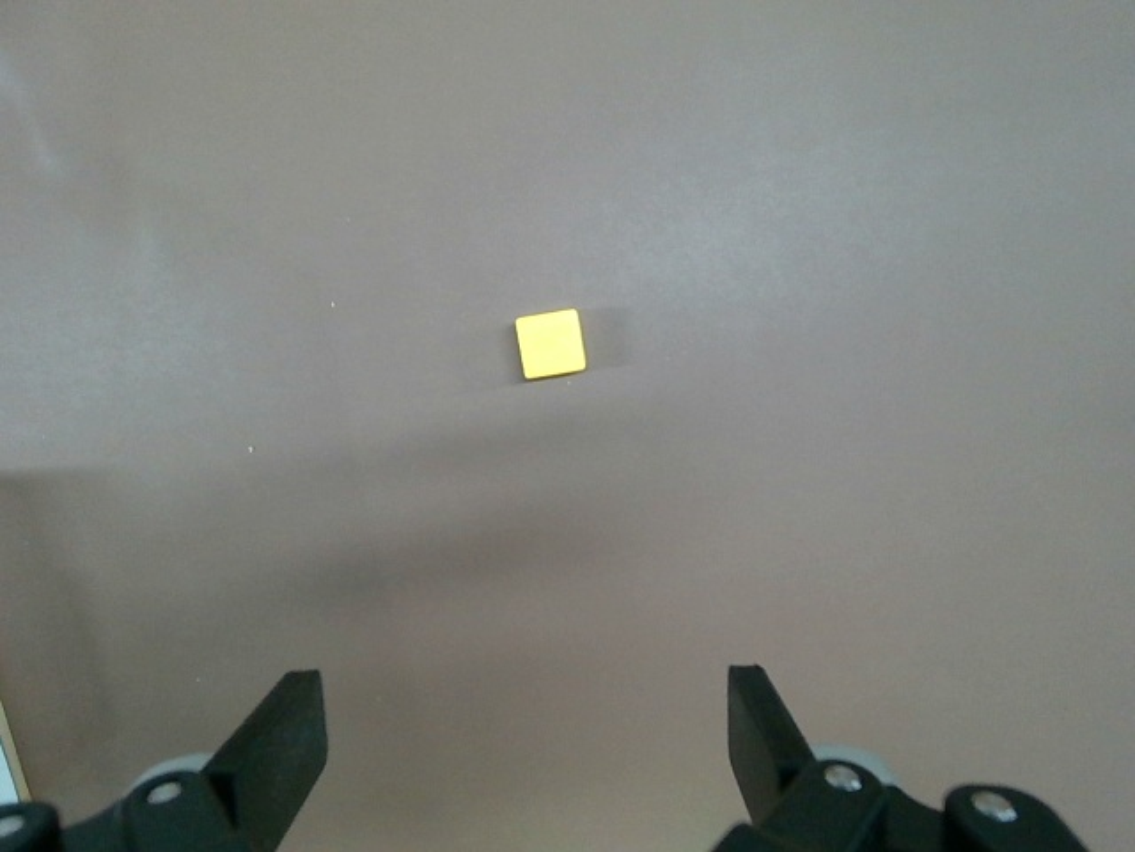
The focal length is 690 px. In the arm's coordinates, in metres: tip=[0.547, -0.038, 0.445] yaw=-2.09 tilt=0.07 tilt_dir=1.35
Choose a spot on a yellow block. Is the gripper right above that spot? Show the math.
Yellow block: pixel (550, 338)
Going straight down, the gripper lands at: (589, 426)
Error right in the image ≈ -0.029 m
Error up in the image ≈ 0.079 m
Image right, in the arm's axes = (cos(yaw), sin(yaw)) = (cos(-2.09), sin(-2.09)) = (-0.496, -0.868)
Image up, in the arm's axes = (-sin(yaw), cos(yaw)) = (0.868, -0.496)
Move = error right × image right + error up × image up = -0.029 × (-0.496, -0.868) + 0.079 × (0.868, -0.496) = (0.083, -0.014) m
Target = tip + move = (0.547, -0.038) + (0.083, -0.014) = (0.630, -0.052) m
Distance to move = √(0.083² + (-0.014)²) = 0.084 m
Lined up (within 0.02 m)? 0.084 ≥ 0.02, so no
